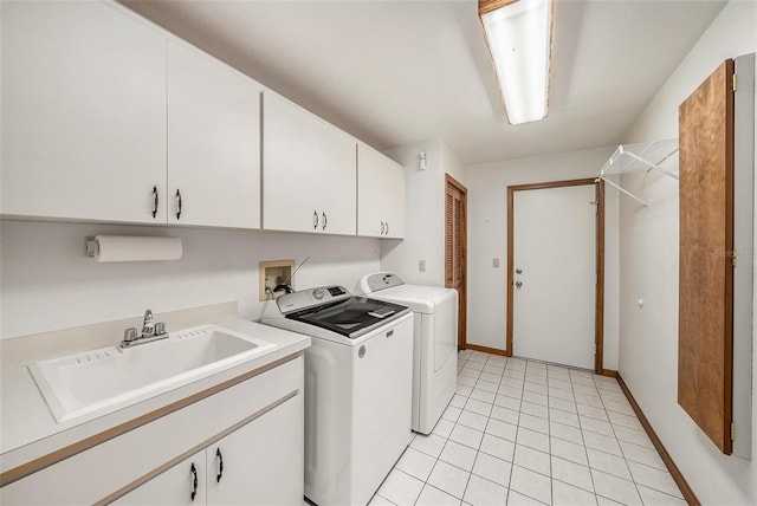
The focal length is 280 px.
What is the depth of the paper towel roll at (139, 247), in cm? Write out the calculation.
Endpoints: (86, 248), (182, 248)
Actual span ≈ 40.0 cm
Span in pixels = 182 - 86 = 96 px
Distance = focal length × actual span / span in pixels = 280 × 40.0 / 96 = 116.7 cm
